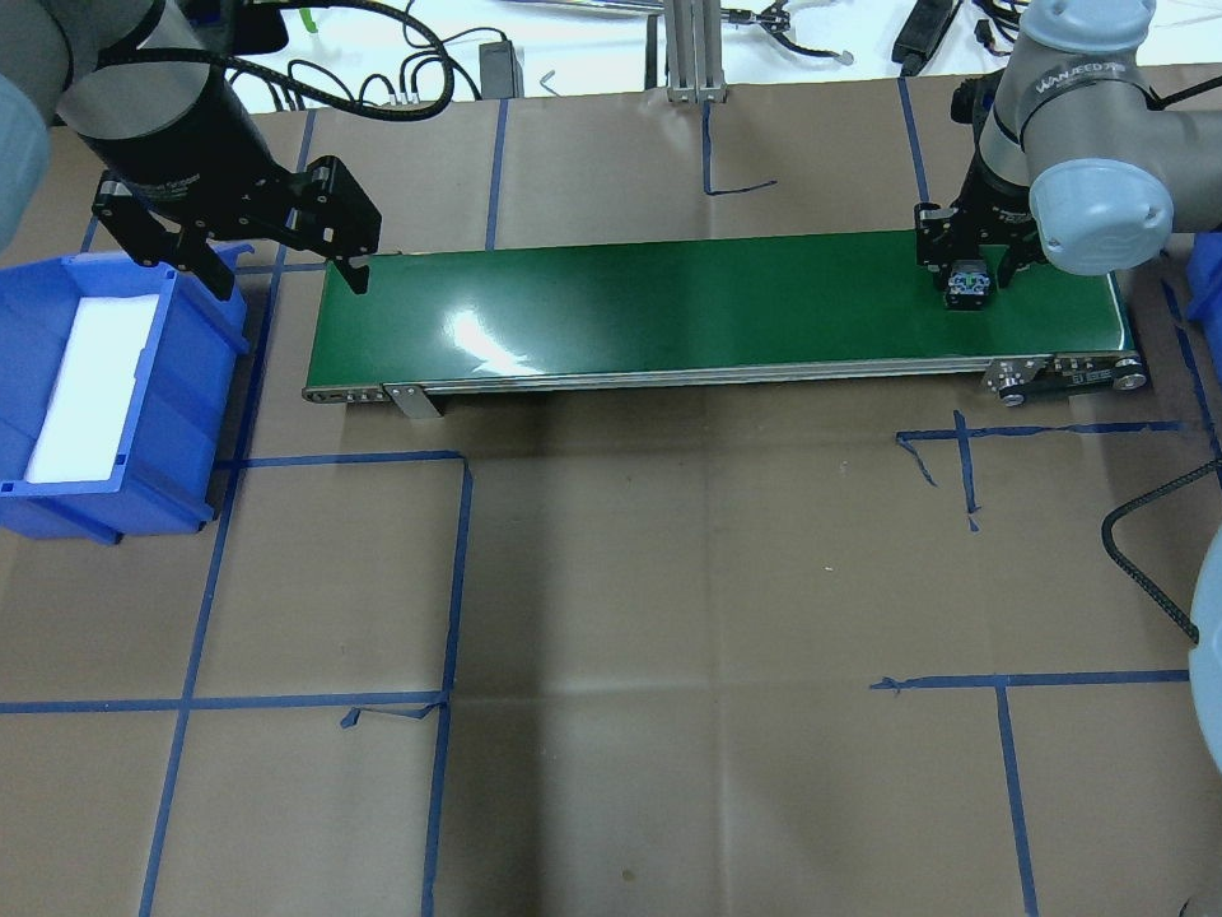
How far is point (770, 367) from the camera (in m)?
0.852
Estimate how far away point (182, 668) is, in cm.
82.5
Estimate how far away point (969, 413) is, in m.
0.884
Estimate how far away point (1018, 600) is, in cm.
80.3
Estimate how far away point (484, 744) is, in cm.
77.5
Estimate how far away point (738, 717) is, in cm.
77.6
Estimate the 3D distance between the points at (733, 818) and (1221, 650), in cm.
53.1
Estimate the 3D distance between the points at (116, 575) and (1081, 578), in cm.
91.7
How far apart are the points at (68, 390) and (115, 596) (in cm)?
22.7
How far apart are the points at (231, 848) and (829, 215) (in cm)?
84.3
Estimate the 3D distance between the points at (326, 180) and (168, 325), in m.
0.436
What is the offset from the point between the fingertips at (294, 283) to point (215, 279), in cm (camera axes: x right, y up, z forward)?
-4.4, -0.1, -1.5
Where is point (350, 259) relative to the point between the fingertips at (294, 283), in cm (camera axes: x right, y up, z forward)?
5.0, 0.9, -3.4
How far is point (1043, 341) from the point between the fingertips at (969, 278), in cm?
9.3
